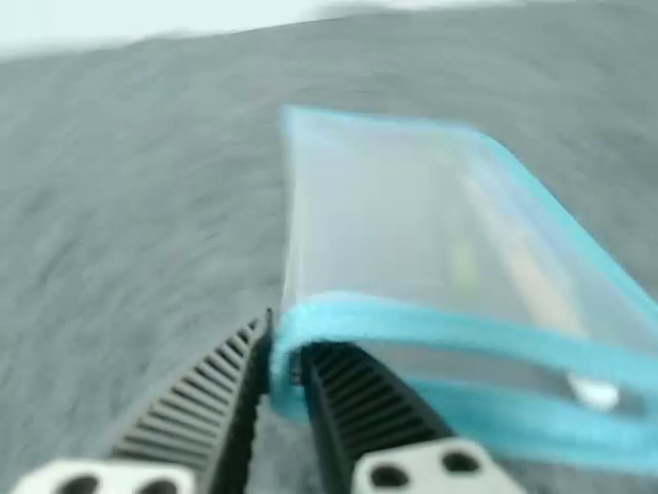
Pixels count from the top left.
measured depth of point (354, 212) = 235 mm
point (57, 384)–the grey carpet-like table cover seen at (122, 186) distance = 129 mm
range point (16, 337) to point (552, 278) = 253 mm
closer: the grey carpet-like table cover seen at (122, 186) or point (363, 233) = point (363, 233)
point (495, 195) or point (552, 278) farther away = point (495, 195)
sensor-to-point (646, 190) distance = 256 mm
